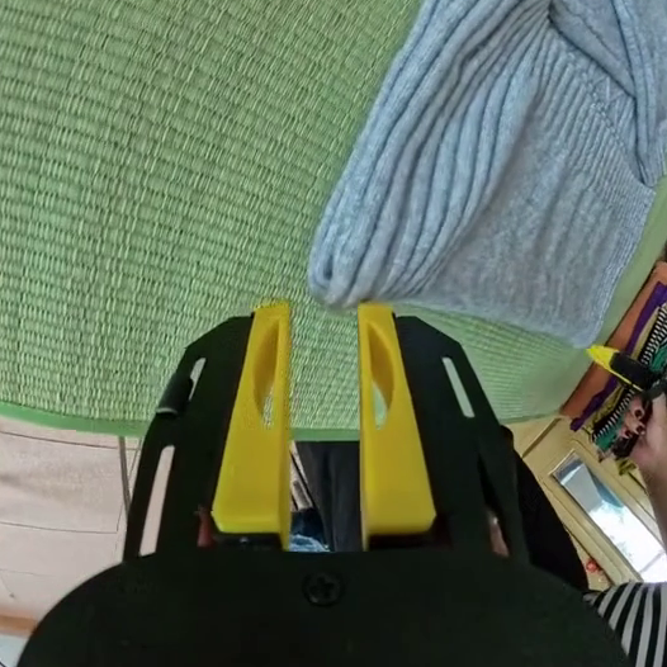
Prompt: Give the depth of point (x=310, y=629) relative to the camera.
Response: Maybe 4.3 centimeters.

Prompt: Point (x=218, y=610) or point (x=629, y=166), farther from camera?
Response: I think point (x=629, y=166).

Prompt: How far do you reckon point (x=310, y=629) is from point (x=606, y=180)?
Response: About 39.6 centimeters, straight-line.

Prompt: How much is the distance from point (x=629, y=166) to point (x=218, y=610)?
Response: It comes to 45.4 centimeters.

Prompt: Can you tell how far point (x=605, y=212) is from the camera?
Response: 29.0 centimeters from the camera.

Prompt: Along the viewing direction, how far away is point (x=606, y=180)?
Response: Point (x=606, y=180) sits about 26.4 centimeters away.

